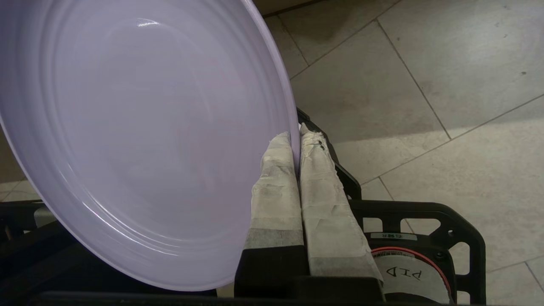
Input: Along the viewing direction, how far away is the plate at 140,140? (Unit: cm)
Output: Depth: 18.2 cm.
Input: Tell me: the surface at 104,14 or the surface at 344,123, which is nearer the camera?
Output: The surface at 104,14.
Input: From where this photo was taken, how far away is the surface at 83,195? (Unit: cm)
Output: Somewhere near 19.9 cm.
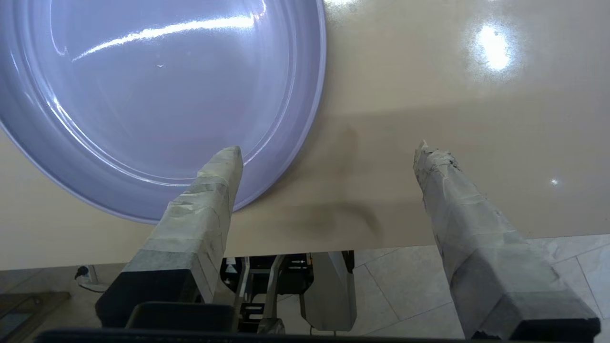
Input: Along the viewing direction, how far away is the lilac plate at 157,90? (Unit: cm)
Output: Depth: 19.3 cm.
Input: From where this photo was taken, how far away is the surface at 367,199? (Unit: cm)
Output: Somewhere near 20.2 cm.
